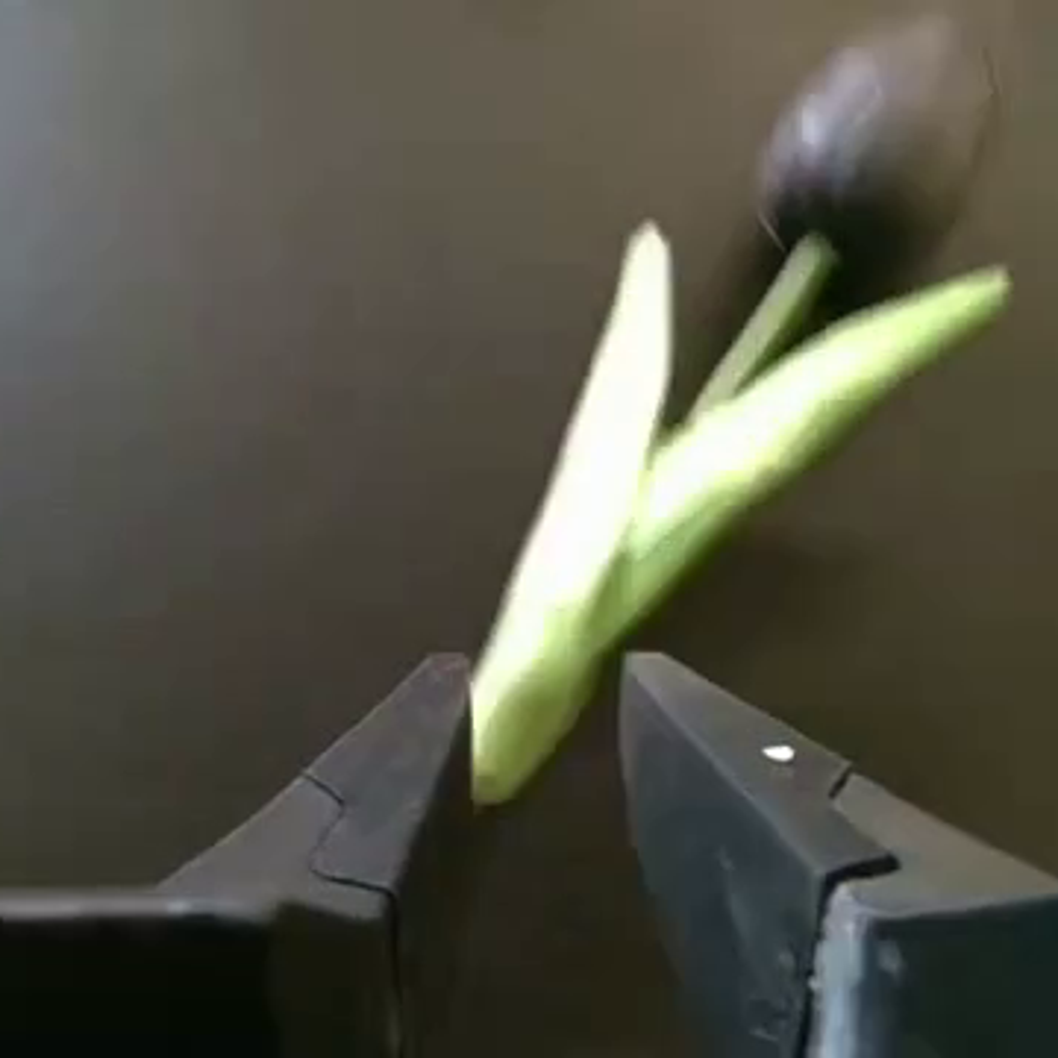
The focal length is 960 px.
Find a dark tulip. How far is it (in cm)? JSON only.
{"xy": [871, 151], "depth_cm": 16.7}
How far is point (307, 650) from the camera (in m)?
0.160
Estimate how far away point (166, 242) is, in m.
0.181
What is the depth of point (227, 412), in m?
0.171
